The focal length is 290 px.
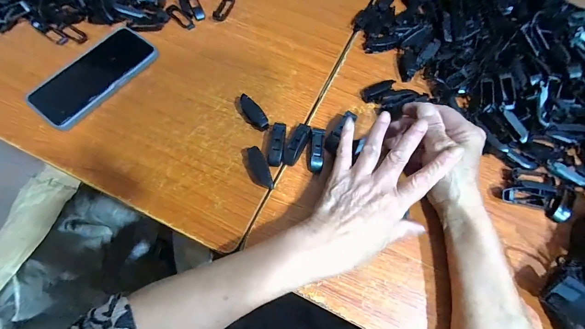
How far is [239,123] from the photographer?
37.8cm

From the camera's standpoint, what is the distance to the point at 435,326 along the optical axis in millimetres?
293

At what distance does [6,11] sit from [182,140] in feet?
1.12

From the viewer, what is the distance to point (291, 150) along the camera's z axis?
0.35 m

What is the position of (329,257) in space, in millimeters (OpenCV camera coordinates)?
(34, 85, 263)

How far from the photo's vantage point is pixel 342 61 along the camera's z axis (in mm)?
424

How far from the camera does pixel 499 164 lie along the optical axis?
36.6 cm

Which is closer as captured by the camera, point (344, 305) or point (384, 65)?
point (344, 305)

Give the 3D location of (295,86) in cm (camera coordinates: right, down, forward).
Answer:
(0.5, -11.0, 40.4)

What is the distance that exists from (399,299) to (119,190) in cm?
33.5

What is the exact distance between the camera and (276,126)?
0.36 m

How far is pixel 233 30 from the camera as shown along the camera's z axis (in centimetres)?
44.1

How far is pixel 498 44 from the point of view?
400mm

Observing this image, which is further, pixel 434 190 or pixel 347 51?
pixel 347 51

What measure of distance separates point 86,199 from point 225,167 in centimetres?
34.9

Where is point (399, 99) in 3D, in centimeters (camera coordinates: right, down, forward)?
(14.3, -8.6, 38.4)

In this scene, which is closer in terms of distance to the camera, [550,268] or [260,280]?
[260,280]

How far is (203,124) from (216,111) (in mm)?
25

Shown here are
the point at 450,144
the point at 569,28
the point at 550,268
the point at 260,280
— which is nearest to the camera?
the point at 260,280

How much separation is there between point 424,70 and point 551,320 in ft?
1.09

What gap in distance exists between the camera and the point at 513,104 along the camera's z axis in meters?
0.37

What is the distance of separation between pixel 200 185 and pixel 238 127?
9.0cm

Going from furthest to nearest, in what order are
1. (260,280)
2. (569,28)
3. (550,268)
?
1. (569,28)
2. (550,268)
3. (260,280)
